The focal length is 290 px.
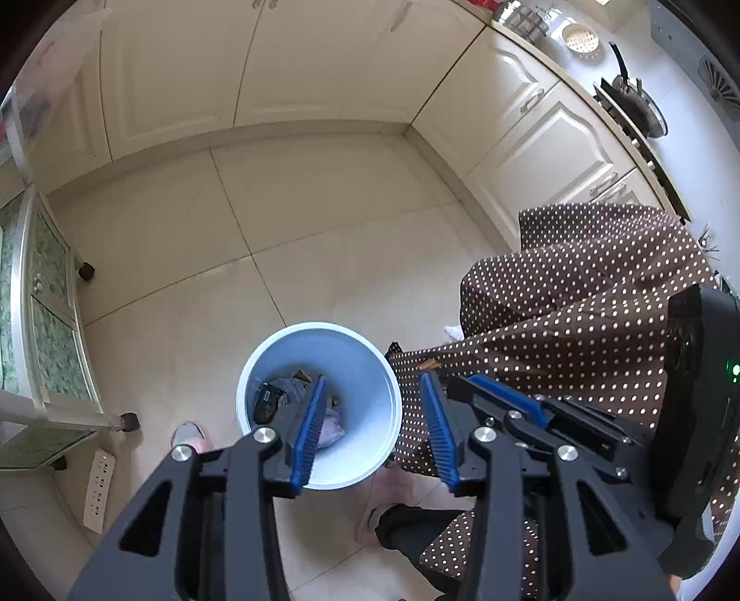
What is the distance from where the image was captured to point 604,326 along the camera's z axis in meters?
0.187

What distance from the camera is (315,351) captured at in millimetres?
485

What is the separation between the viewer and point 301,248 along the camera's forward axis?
0.769m

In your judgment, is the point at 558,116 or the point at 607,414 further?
the point at 558,116

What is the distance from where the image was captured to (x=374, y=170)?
103.7cm

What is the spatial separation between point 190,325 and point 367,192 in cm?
73.6

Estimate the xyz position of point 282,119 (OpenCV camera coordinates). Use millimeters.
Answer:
(-322, -681, 818)

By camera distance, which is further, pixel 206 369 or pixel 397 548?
pixel 206 369

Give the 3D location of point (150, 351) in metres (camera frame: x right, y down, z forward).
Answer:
(-0.505, 0.097, 0.497)

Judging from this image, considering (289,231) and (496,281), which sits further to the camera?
(289,231)

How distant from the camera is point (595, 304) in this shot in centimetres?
20.6

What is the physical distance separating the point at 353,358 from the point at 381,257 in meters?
0.479

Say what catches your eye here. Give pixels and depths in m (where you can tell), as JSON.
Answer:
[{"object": "blue bin", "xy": [370, 370], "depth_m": 0.470}, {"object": "pale crumpled wrapper", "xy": [330, 428]}]

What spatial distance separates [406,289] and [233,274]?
507 millimetres

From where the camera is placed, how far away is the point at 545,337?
0.232 meters

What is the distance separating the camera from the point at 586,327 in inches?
7.90

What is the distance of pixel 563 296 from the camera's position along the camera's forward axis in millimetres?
289

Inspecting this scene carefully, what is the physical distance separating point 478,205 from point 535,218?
30.70 inches
